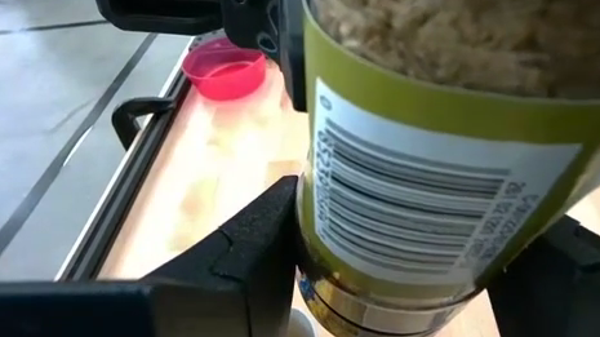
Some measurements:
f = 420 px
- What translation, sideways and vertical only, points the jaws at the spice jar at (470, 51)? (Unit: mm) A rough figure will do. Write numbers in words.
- Right: three millimetres, then up: forty-seven millimetres.
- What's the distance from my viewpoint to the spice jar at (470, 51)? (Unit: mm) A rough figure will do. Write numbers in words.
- Forty-four millimetres.
